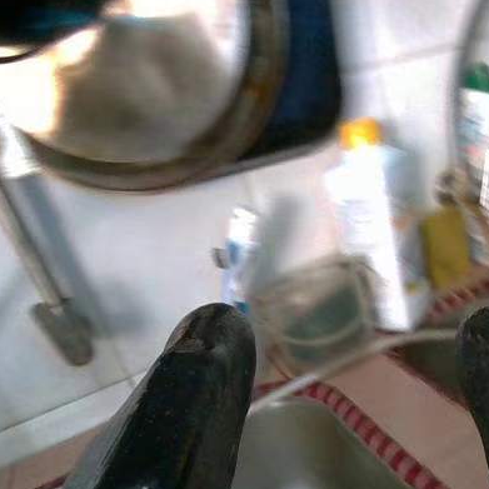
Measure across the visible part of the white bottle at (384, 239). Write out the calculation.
True span ~ 22.5 cm
Edges: (356, 121), (406, 328)
Span in the image = sqrt((406 - 356)**2 + (328 - 121)**2) = 213 px
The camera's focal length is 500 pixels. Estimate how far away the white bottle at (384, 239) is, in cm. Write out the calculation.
Distance from the camera = focal length * true span / span in the image = 500 * 22.5 / 213 = 52.8 cm
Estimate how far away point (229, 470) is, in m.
0.085
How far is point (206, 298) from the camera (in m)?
0.545
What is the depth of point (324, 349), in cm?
49.7
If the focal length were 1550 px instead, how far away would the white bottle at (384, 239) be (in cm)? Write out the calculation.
Distance from the camera = focal length * true span / span in the image = 1550 * 22.5 / 213 = 163.7 cm
